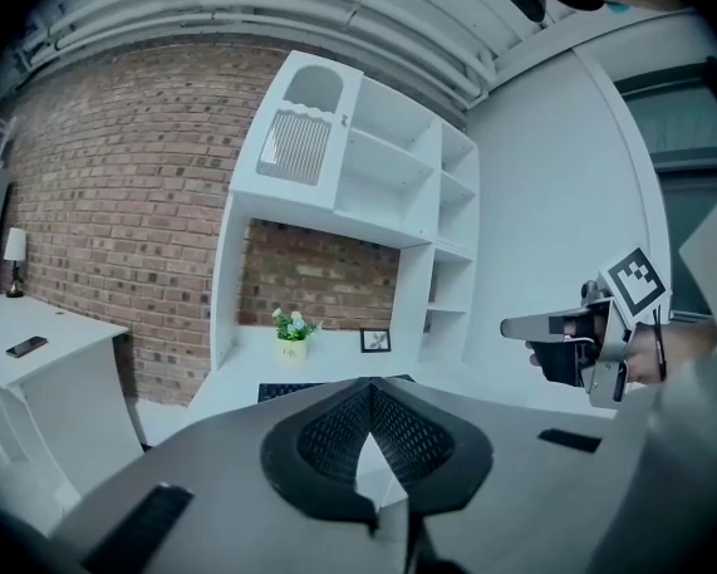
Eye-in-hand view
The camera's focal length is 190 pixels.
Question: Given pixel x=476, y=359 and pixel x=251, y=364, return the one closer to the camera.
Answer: pixel x=251, y=364

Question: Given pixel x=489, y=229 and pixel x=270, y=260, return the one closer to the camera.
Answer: pixel x=270, y=260

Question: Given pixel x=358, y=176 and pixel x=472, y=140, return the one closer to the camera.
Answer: pixel x=358, y=176

